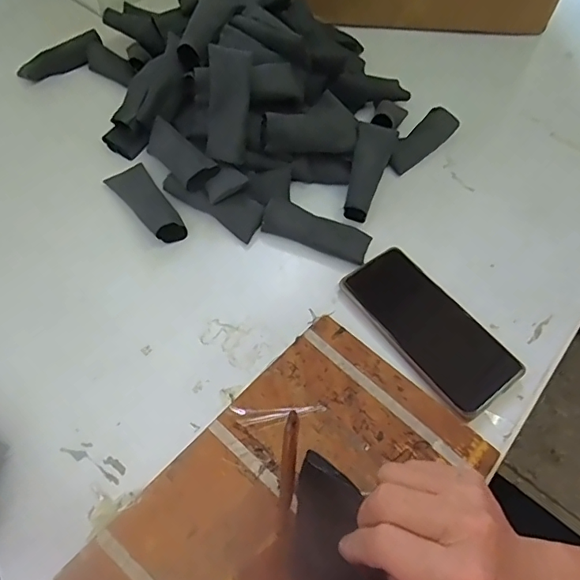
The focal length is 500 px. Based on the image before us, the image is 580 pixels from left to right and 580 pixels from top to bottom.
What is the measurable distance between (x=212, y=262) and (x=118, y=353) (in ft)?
0.396

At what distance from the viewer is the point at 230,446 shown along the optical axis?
369 mm

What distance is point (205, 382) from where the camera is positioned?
1.334ft

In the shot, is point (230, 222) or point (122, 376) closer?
point (122, 376)

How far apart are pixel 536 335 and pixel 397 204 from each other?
0.630 ft

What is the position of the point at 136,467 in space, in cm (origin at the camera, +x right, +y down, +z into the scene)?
(-11.4, 13.1, 36.7)

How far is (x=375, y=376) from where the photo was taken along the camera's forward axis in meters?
0.408

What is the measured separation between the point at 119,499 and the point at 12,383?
127 mm

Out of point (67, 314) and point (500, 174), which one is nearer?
point (67, 314)

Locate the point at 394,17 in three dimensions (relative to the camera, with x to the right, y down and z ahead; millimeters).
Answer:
(152, -396, 720)

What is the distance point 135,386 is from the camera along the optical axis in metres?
0.402

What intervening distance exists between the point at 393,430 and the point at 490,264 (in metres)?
0.212

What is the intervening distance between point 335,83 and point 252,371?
13.72 inches

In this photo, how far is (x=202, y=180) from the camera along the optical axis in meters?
0.480

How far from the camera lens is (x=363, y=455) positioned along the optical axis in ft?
1.224

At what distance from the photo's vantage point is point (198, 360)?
1.368 feet

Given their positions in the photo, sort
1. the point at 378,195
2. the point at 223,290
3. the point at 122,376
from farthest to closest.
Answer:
the point at 378,195 → the point at 223,290 → the point at 122,376

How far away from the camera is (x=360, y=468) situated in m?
0.368

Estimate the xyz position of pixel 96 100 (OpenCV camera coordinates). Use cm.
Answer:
(-22.7, -22.2, 58.2)

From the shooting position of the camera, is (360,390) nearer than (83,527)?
No

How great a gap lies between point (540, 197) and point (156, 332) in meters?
0.431

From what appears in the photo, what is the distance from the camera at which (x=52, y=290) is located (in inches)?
17.25

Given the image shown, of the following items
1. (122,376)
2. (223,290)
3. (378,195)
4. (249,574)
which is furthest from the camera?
(378,195)
